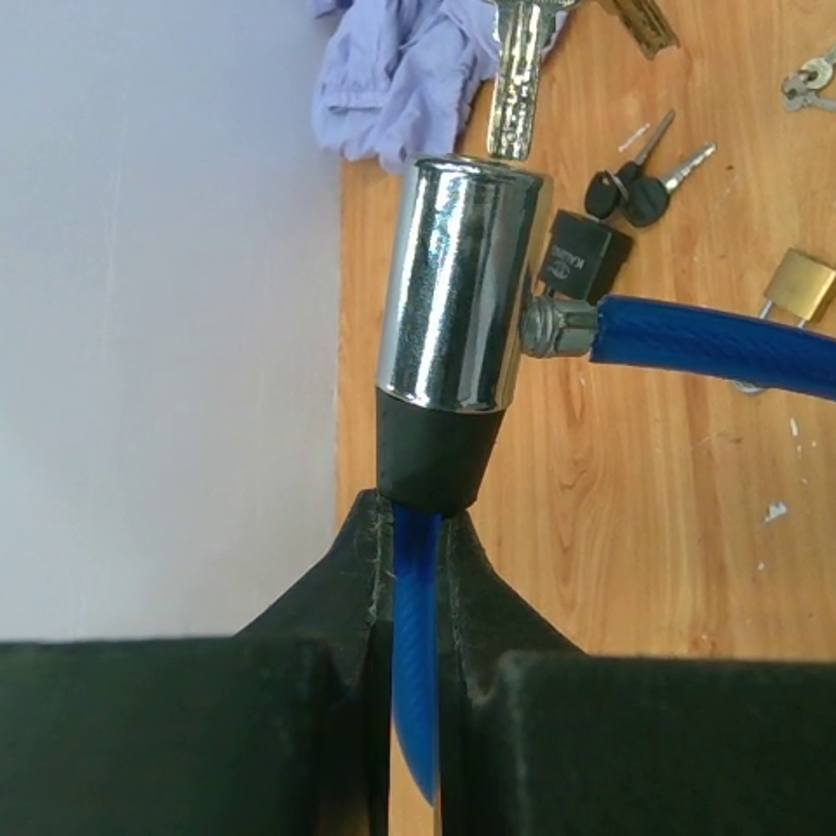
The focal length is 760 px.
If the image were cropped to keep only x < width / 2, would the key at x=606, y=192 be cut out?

Yes

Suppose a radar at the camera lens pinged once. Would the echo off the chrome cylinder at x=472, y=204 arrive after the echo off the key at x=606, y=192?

No

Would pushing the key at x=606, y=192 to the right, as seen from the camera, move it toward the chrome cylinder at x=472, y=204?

No

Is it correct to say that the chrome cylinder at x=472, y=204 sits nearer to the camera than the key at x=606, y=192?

Yes

